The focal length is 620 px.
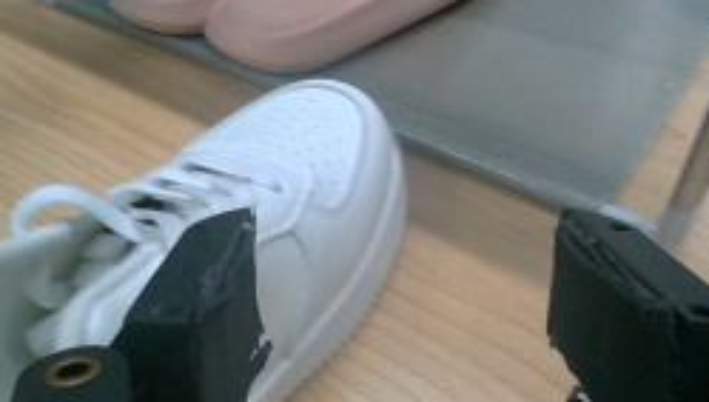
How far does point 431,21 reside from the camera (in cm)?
40.8

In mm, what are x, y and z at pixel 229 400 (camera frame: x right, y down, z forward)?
(-17, 26, 81)

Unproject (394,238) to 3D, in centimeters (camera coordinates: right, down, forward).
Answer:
(1.7, 1.6, 25.9)

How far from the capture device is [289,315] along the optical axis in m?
0.205

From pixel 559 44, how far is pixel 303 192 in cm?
23.4

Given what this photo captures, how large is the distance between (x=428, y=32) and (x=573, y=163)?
0.469 ft

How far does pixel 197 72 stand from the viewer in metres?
0.395

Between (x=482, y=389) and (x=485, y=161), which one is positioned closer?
(x=482, y=389)

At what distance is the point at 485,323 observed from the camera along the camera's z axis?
0.812ft

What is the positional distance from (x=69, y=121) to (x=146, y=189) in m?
0.204

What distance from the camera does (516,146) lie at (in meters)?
0.317

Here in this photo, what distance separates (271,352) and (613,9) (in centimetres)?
32.4

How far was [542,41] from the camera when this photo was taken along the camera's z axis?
38.1 cm

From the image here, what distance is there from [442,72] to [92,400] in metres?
0.331

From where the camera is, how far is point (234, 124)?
0.842 ft

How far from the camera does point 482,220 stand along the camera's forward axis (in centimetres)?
28.6

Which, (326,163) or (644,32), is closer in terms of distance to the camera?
(326,163)

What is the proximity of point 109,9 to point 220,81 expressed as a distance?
0.446ft

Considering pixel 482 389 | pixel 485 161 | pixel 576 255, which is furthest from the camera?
pixel 485 161

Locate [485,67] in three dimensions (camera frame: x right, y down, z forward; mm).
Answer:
(77, -79, 367)

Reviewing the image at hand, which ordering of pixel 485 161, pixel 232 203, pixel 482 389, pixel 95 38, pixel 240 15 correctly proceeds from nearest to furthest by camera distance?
pixel 232 203 → pixel 482 389 → pixel 485 161 → pixel 240 15 → pixel 95 38

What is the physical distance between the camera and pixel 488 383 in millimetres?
229

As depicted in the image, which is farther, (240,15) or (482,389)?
(240,15)
